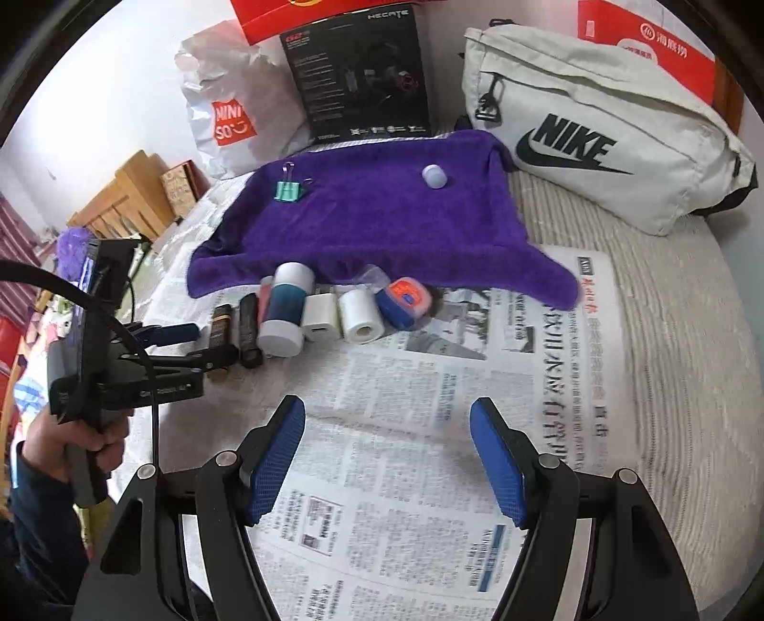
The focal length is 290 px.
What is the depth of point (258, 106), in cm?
33.1
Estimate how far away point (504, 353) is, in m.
0.201
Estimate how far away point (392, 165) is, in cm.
34.3
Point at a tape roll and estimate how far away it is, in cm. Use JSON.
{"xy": [362, 320], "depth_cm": 20.6}
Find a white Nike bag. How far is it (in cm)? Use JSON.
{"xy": [595, 119], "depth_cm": 19.1}
